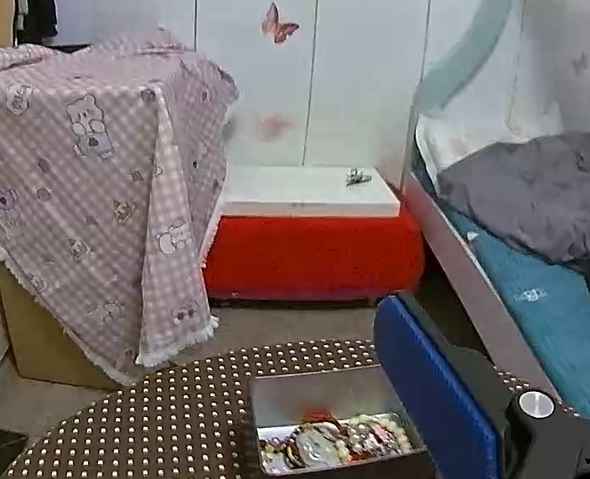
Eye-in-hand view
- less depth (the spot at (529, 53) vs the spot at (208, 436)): The spot at (208, 436)
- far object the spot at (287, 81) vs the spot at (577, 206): The spot at (287, 81)
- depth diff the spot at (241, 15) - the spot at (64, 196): 0.5m
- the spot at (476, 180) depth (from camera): 1.5m
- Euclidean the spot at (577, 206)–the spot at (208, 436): 1.2m
